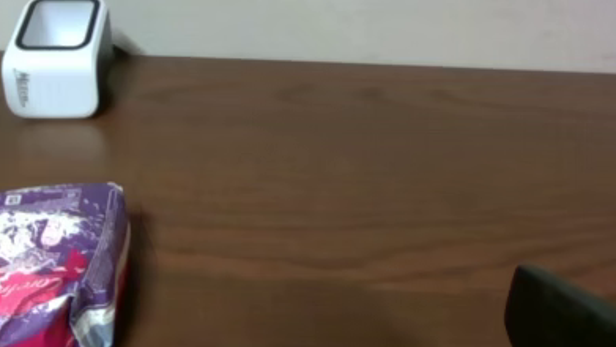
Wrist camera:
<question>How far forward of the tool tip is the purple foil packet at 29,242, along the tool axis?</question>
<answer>About 13.5 centimeters</answer>
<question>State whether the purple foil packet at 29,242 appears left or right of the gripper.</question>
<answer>Left</answer>
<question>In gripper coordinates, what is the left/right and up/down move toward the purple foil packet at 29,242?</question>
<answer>Left: 10.3 centimeters and down: 8.1 centimeters</answer>
